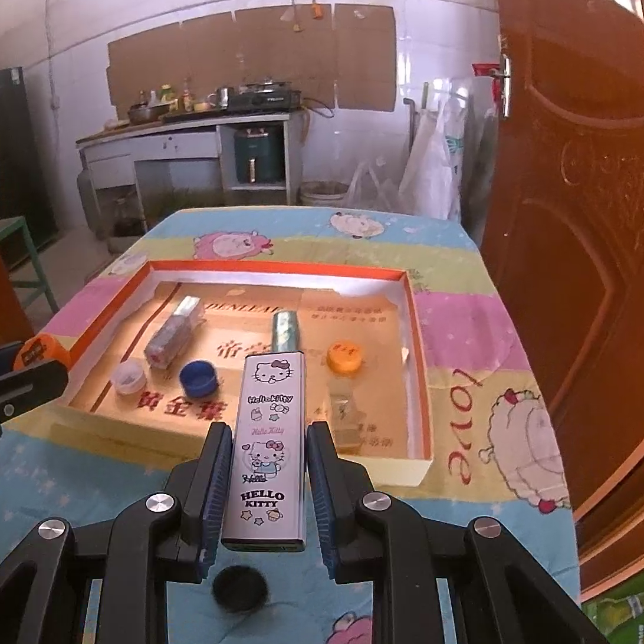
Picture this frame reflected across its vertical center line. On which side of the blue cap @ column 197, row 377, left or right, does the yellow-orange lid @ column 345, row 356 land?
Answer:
Left.
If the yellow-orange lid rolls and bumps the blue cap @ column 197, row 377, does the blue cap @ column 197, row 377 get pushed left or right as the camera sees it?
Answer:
Left.
